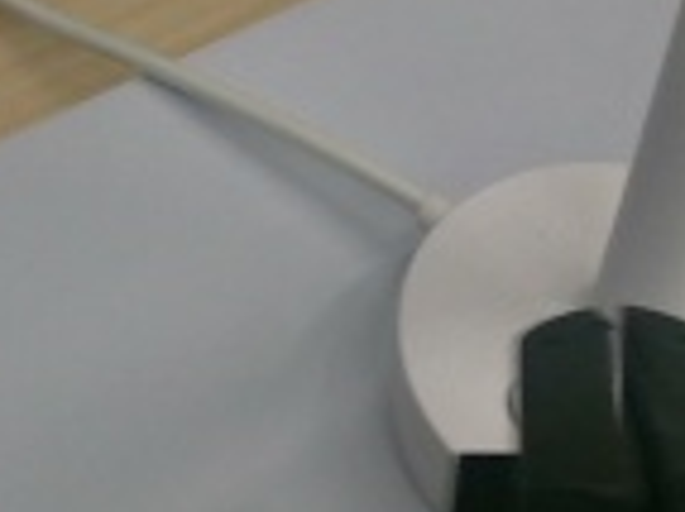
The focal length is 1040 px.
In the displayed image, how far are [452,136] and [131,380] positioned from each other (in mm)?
112

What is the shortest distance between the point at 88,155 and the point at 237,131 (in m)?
0.039

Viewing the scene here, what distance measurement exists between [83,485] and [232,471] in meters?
0.031

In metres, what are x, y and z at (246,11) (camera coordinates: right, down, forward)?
(-0.030, -0.080, 0.361)

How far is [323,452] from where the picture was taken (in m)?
0.232

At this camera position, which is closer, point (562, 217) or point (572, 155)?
point (562, 217)

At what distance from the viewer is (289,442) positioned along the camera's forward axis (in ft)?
0.766

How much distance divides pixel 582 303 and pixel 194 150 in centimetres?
12.1

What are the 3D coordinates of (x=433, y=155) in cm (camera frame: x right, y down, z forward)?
(2.6, -2.8, 29.1)

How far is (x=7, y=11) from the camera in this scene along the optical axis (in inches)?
14.12

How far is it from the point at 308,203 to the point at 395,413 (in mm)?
68

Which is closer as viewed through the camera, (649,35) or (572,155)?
(572,155)

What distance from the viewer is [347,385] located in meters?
0.243

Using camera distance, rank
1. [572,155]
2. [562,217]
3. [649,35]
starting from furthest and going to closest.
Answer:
[649,35] → [572,155] → [562,217]

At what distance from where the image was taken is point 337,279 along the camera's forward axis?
26.2cm

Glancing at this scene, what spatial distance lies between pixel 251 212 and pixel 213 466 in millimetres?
73

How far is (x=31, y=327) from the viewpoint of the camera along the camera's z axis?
0.254 meters

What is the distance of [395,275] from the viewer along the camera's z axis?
26.3 cm

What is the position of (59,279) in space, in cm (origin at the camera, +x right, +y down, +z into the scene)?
(-6.6, 0.6, 26.4)

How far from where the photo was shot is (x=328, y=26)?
0.324 m

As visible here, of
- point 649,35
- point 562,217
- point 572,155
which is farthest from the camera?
point 649,35

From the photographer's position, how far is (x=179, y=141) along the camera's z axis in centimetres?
29.3
